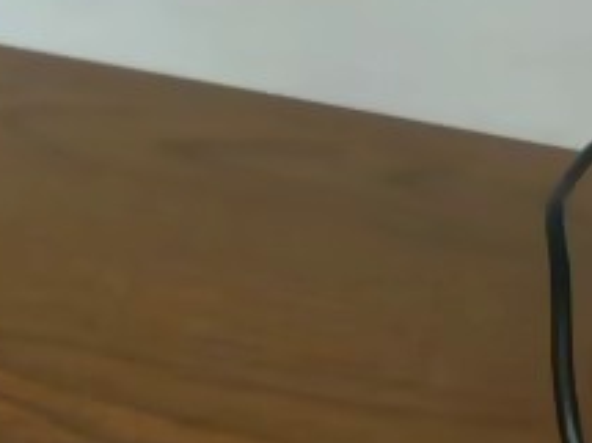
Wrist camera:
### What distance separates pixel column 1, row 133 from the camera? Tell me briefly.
It's roughly 53.6cm from the lens.

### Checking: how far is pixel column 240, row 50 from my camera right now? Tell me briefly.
The depth is 60.2cm.

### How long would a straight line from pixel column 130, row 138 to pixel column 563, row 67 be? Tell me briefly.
Approximately 28.0cm.

